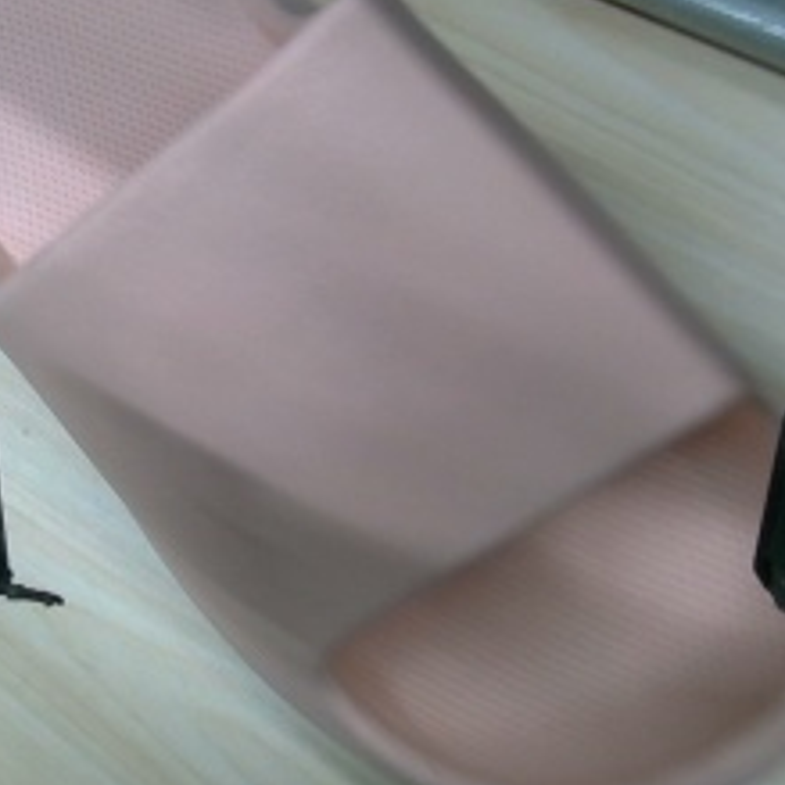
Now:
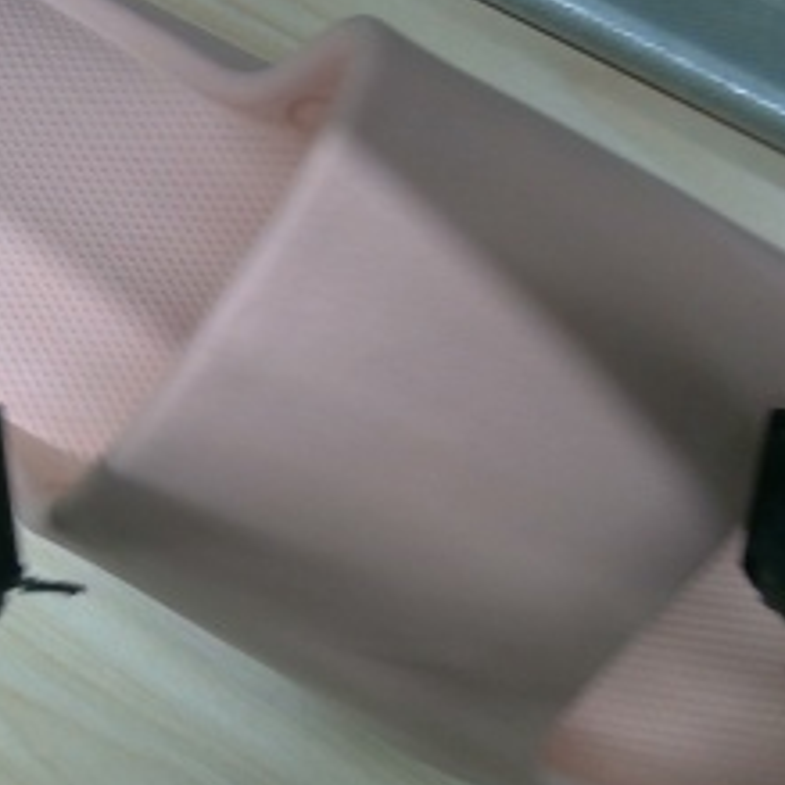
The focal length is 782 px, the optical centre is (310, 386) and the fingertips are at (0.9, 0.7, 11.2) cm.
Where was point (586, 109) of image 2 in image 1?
[582, 40]
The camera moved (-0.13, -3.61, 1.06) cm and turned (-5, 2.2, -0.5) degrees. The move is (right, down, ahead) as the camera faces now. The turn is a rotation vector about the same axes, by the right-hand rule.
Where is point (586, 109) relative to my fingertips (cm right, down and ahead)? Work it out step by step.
Same point in image 1: (582, 40)
Lens distortion: small
With the camera's turn undone = (582, 40) rotated by (5, -2.2, 0.5) degrees = (563, -38)
Disparity in y = -38 − 109 = -147 px
Pixels from centre = -38 − 386 = -424 px
Depth = (focal length × move down − pixels from centre × move ahead) / disparity = (782 × (-3.61) − (-424) × 1.06) / (-147) = (-2823.02 − (-449.44)) / (-147) = -2373.58 / (-147) = 16.1 cm
Right of the camera = (x − centre x) × depth / focal length = (586 − 310) × 16.1 / 782 = 5.7 cm
Down from the camera = (y − centre y) × depth / focal length = (109 − 386) × 16.1 / 782 = -5.7 cm
Offset = (right, down, depth) − fingertips = (5.7, -5.7, 16.1) − (0.9, 0.7, 11.2) = (4.8, -6.4, 4.9) cm
Between the fingers? no
